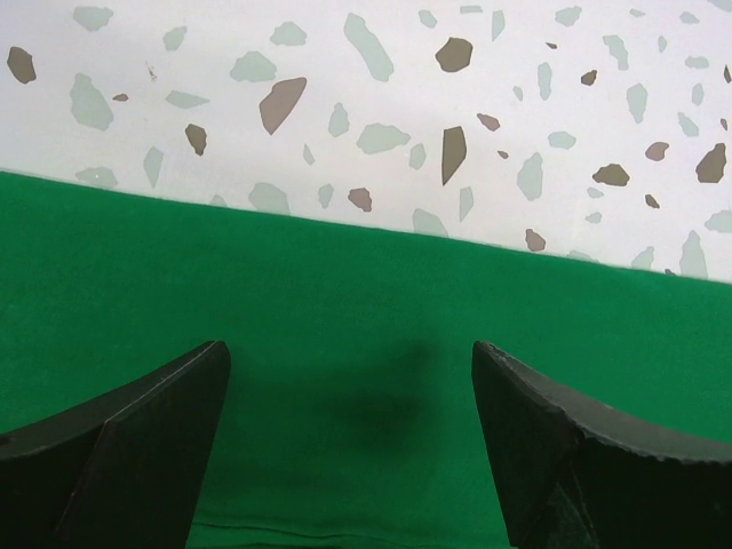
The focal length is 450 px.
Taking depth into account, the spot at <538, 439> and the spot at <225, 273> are 5 in apart.
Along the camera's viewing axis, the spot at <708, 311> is 8 in out.
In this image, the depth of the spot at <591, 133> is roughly 8 in.
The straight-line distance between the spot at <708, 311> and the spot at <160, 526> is 9 in.
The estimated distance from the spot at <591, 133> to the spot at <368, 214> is 4 in.
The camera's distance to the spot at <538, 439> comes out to 4 in.
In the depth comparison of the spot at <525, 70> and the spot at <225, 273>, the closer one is the spot at <225, 273>.
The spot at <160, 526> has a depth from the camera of 4 in.
